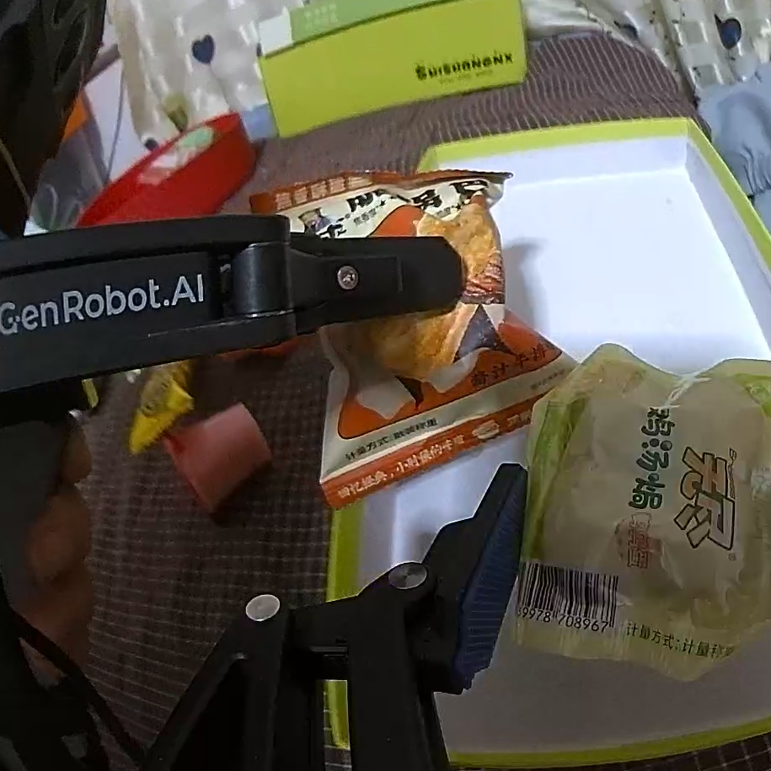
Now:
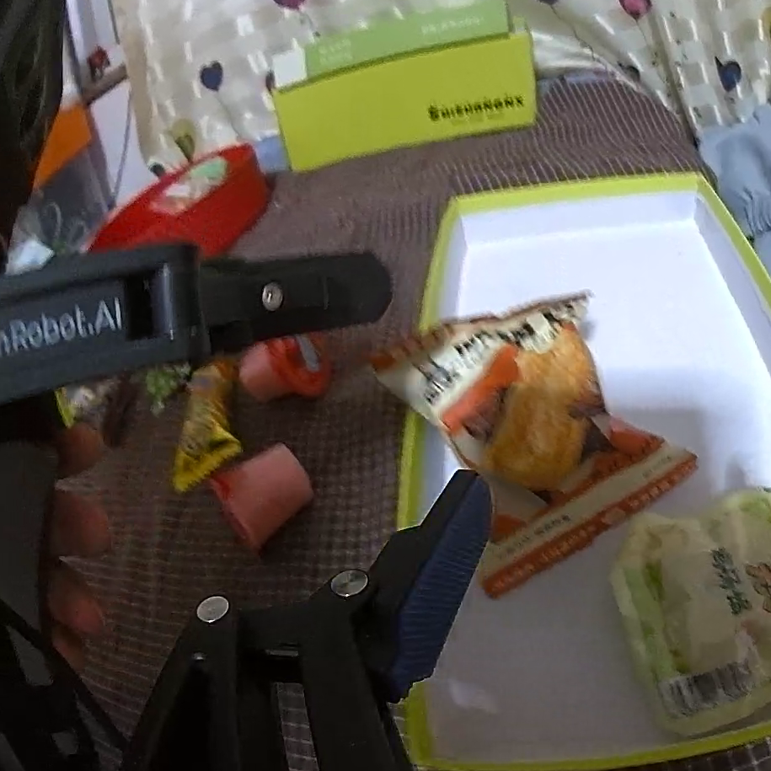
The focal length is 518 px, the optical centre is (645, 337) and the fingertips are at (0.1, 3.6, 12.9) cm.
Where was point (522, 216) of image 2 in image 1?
[502, 162]
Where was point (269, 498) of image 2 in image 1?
[224, 459]
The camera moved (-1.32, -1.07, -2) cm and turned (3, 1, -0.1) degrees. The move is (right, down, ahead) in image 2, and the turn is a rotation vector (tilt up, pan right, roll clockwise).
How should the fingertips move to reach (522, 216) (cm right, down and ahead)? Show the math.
Same point in image 1: (502, 162)
Lens distortion: too large to triangulate
Depth ~ 29.4 cm
Right of the camera ~ -7.2 cm
Down from the camera ~ -7.2 cm
From the fingertips = (right, down, depth) - fingertips = (-7.2, -7.2, 29.4) - (0.1, 3.6, 12.9) = (-7.3, -10.8, 16.5) cm
Between the fingers? no
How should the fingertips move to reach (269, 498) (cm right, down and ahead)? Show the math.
Same point in image 1: (224, 459)
Lens distortion: too large to triangulate
Depth ~ 16.2 cm
Right of the camera ~ -15.2 cm
Down from the camera ~ 6.5 cm
From the fingertips = (right, down, depth) - fingertips = (-15.2, 6.5, 16.2) - (0.1, 3.6, 12.9) = (-15.3, 2.9, 3.3) cm
Between the fingers? no
